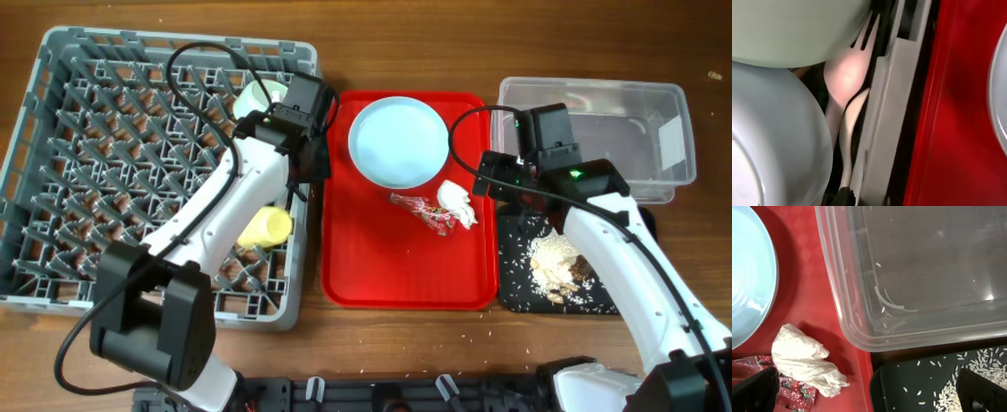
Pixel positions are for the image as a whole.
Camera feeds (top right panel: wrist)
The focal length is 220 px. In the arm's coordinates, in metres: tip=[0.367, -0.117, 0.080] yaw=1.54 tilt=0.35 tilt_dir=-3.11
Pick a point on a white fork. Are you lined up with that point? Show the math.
White fork: at (847, 71)
Spot straight below the gripper: (866, 198)
Error right in the picture ≈ -0.015 m
Error up in the picture ≈ 0.061 m
Picture right, in the arm's axes = (cos(yaw), sin(yaw)) = (cos(1.54), sin(1.54)) = (0.031, 1.000)
Picture up, in the arm's axes = (-sin(yaw), cos(yaw)) = (-1.000, 0.031)
Move = error right * picture right + error up * picture up = -0.015 * (0.031, 1.000) + 0.061 * (-1.000, 0.031) = (-0.061, -0.013) m
New position = tip + move = (0.367, -0.117) + (-0.061, -0.013) = (0.306, -0.130) m
Length of the move = sqrt((-0.061)^2 + (-0.013)^2) = 0.062 m
Lined up (within 0.02 m)? 0.062 >= 0.02, so no
